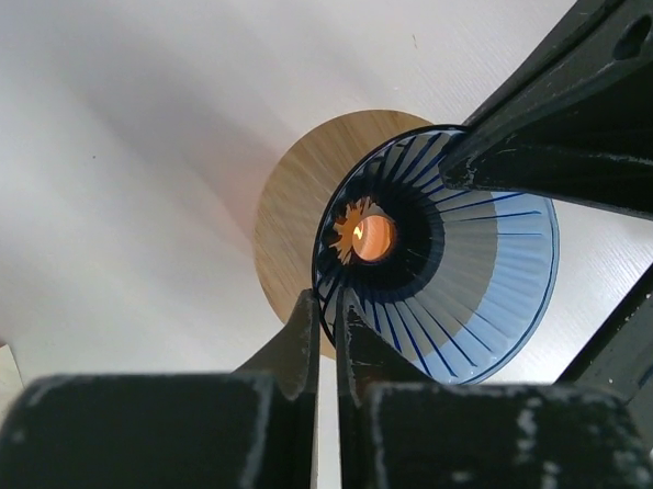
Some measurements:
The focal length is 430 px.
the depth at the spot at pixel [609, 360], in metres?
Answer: 0.399 metres
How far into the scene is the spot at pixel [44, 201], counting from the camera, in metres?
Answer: 0.291 metres
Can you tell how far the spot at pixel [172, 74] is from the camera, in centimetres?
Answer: 30.3 centimetres
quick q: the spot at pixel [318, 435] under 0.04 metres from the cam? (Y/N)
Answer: N
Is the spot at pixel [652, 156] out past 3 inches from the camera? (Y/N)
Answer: Y
